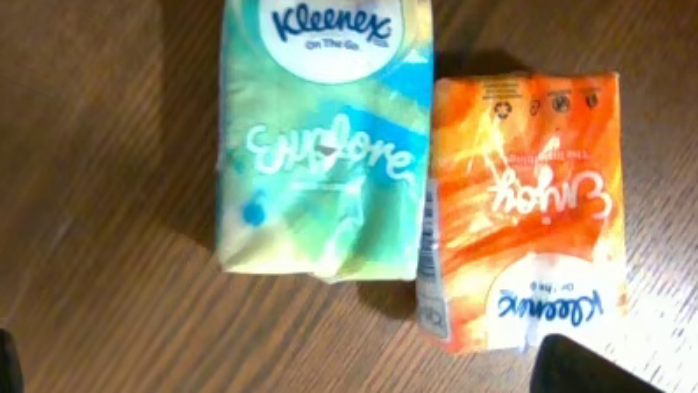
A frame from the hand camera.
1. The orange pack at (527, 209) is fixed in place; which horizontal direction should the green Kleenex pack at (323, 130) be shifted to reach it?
right
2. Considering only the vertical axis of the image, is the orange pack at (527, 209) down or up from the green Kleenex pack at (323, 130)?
down
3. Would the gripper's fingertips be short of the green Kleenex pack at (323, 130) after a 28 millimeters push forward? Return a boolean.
true
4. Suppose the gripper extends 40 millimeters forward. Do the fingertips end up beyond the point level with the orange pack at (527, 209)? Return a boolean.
false
